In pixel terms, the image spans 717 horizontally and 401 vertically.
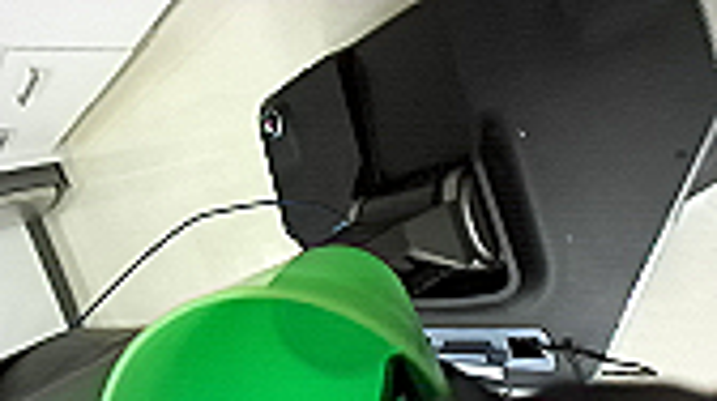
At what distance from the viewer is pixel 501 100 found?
46.4cm

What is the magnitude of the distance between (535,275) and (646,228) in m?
0.124

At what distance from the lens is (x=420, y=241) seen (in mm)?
402

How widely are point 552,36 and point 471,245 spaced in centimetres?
24.9

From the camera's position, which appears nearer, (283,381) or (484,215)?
(283,381)

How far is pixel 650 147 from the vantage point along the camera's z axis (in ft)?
1.277

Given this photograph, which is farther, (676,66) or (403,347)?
(676,66)

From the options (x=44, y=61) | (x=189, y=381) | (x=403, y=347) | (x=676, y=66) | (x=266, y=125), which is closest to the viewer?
(x=403, y=347)

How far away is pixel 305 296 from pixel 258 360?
7.4cm

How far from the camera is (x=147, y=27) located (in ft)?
4.032

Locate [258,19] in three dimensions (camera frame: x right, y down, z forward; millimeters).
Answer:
(-270, -494, 1048)

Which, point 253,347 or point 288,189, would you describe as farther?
point 288,189

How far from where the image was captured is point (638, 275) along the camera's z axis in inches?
16.01

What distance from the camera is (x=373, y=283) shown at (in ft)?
0.473

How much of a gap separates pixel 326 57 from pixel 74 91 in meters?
1.247

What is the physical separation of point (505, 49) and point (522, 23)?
0.102 feet

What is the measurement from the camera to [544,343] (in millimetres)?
476

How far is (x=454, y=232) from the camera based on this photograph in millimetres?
431

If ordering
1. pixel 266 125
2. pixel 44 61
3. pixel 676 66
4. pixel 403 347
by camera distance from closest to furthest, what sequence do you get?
pixel 403 347 < pixel 676 66 < pixel 266 125 < pixel 44 61

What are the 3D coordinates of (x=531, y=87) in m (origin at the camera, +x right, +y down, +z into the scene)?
(0.201, -0.131, 0.445)

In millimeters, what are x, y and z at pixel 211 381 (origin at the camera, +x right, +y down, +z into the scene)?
(-57, 71, 150)

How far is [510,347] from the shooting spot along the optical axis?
503 millimetres

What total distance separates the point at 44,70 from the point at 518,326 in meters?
1.511
